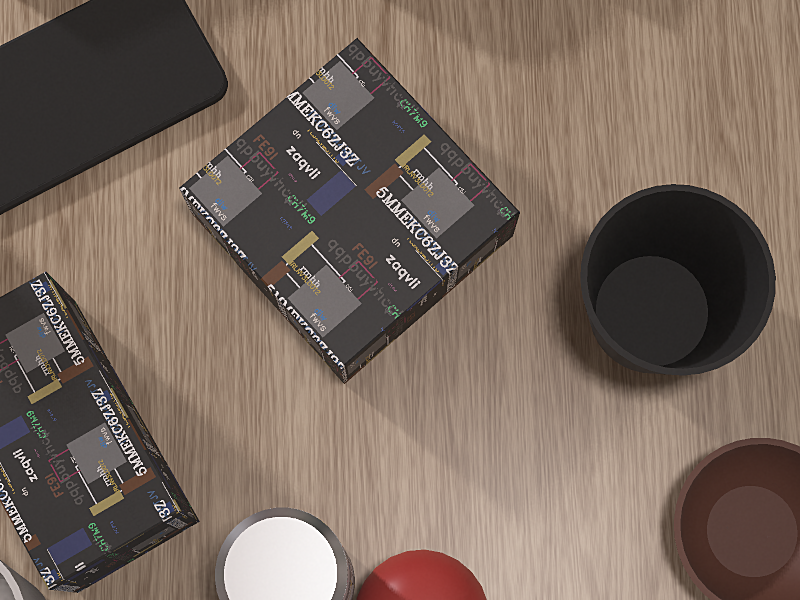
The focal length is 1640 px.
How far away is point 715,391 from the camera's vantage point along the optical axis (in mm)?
803

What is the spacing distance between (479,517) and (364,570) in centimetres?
6.1

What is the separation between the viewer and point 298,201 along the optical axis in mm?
770

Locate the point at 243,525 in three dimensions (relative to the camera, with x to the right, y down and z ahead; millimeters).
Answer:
(-63, 90, 659)

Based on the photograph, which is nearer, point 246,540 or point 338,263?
point 246,540

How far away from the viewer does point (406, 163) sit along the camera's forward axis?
0.774m

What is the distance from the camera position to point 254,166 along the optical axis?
30.44 inches

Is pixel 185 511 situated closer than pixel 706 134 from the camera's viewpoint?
Yes

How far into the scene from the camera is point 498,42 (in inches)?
32.98

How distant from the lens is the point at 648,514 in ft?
2.596

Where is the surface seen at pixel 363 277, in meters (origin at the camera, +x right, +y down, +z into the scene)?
(-0.017, -0.010, 0.763)

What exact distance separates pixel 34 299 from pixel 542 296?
24.6 cm

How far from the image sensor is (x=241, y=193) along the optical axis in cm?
77.1

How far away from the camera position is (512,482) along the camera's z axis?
79.4 centimetres

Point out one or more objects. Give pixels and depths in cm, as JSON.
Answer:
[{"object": "cup", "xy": [677, 281], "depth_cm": 81.0}]

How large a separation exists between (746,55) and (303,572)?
36.6 centimetres

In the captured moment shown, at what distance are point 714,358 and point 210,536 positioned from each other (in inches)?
9.96

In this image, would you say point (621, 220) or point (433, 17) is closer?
point (621, 220)
